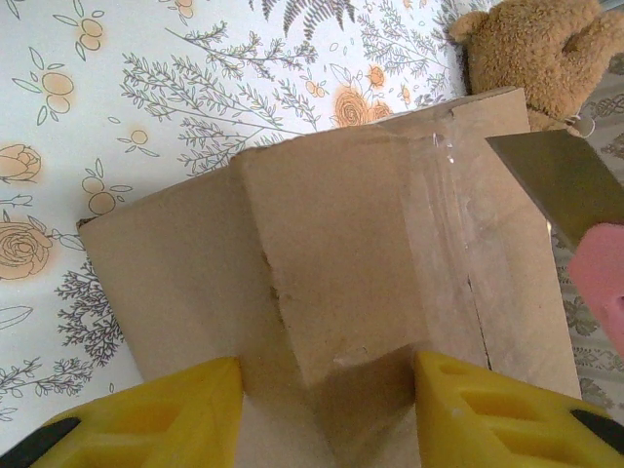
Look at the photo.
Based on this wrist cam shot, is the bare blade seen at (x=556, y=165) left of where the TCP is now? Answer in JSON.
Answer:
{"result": false}
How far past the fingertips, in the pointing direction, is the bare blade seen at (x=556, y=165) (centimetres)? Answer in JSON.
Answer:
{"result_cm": 2.0}
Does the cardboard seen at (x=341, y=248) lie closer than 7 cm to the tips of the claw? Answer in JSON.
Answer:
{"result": true}
